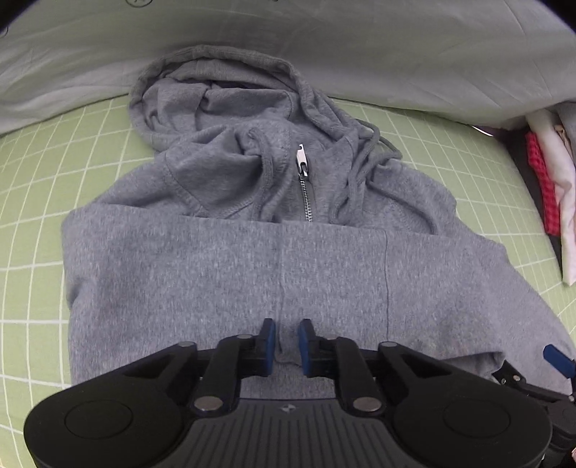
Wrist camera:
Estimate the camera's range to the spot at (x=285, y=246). Depth: 17.2 cm.
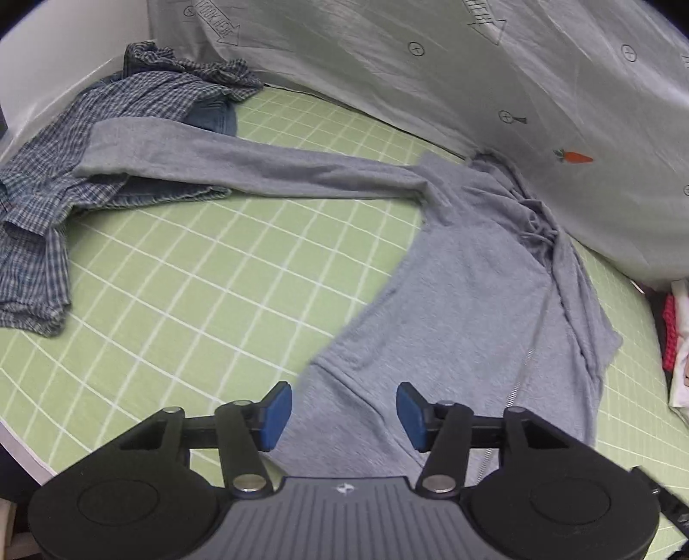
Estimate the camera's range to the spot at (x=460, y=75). Depth: 40.9 cm.
